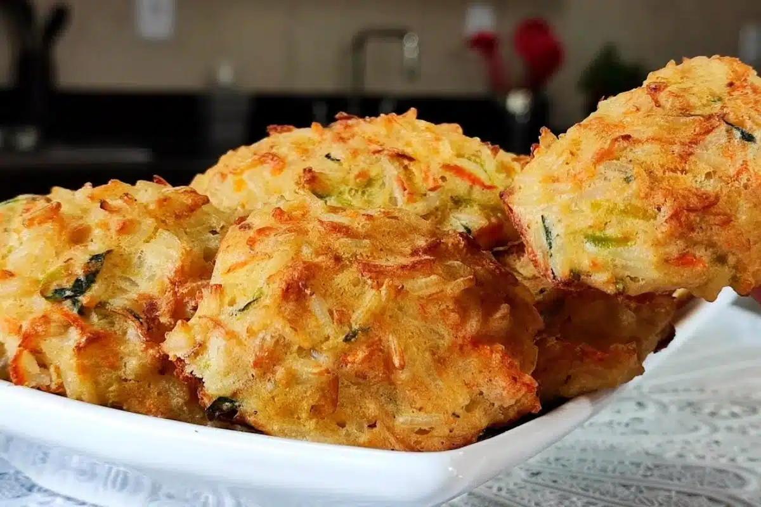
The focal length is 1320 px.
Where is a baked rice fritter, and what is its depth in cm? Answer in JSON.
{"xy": [358, 330], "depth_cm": 24.8}
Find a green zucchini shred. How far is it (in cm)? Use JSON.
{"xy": [79, 283], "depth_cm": 27.6}
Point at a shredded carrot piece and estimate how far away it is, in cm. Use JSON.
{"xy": [467, 176], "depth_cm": 30.3}
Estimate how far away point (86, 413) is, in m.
0.246
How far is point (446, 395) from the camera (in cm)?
24.7
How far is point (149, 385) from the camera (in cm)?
26.4
